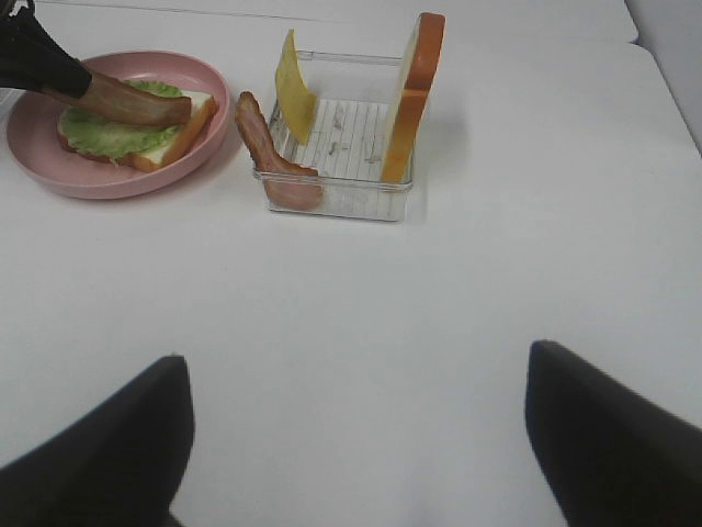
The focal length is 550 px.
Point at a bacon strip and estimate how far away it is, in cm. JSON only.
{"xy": [113, 99], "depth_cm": 47.7}
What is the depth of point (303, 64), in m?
0.562
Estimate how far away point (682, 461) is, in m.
0.071
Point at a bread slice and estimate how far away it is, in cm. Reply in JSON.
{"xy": [422, 52], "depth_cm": 40.3}
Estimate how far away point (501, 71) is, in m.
0.625
